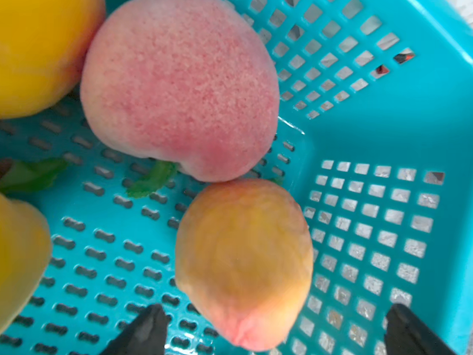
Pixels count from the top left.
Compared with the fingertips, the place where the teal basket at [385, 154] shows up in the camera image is higher.
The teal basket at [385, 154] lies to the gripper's right.
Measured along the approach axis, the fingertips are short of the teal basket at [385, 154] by 7.7 cm.
